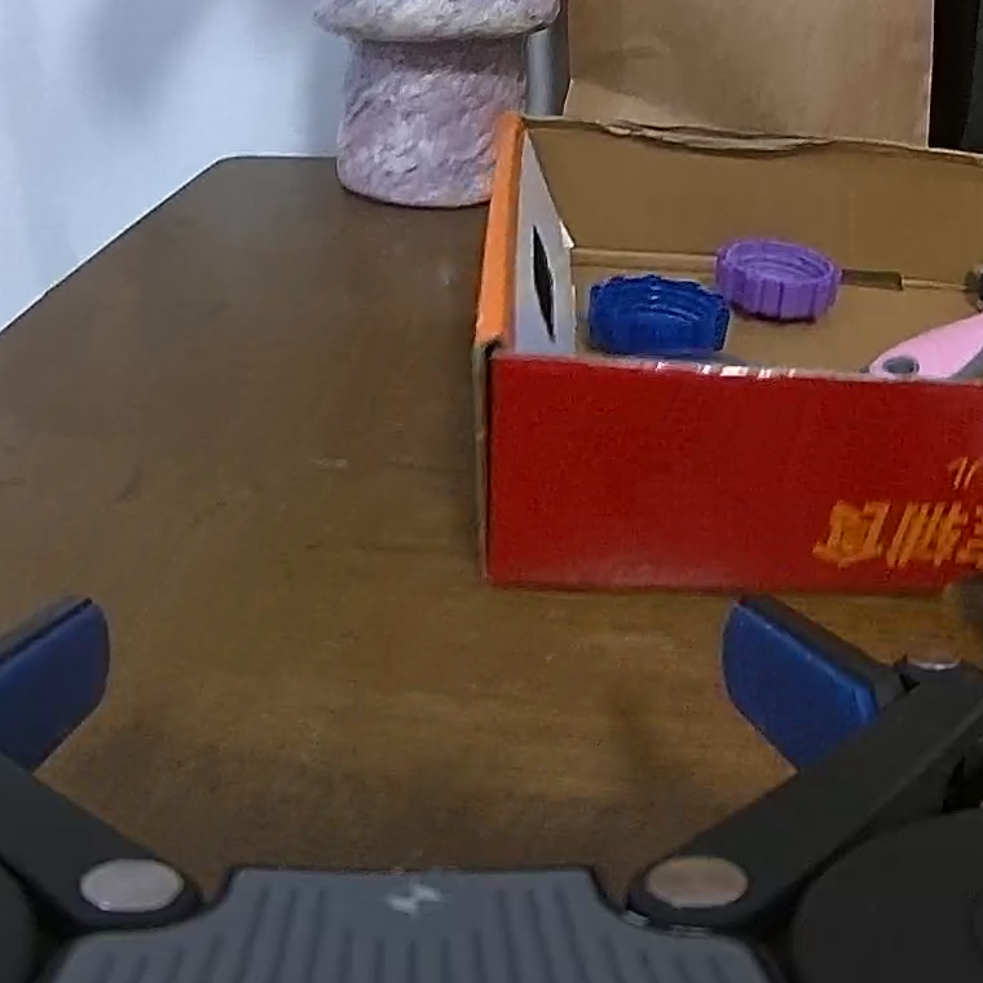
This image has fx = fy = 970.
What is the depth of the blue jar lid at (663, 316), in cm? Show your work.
Real span ≈ 5.4 cm
Endpoints: (589, 316), (730, 316)
Span in the image = 730 - 589 = 141 px
Distance from the camera = focal length · real span / span in the image = 970 · 5.4 / 141 = 37.1 cm
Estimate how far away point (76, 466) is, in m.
0.306
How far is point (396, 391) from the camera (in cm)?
34.8
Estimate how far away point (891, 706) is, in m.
0.085
